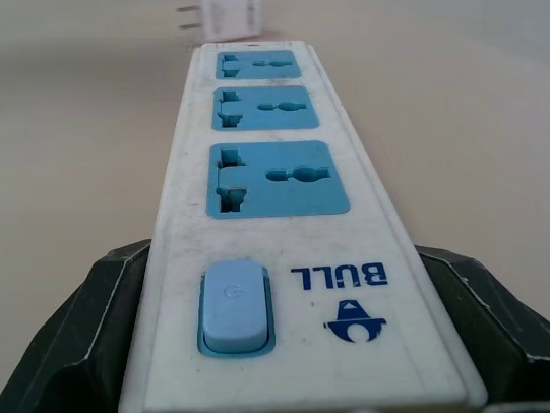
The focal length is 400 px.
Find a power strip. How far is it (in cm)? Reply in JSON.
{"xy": [283, 248], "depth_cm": 8.1}
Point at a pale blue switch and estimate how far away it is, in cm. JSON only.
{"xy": [235, 311], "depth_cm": 6.7}
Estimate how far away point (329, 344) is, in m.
0.07
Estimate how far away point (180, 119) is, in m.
0.13
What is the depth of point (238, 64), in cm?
16.3
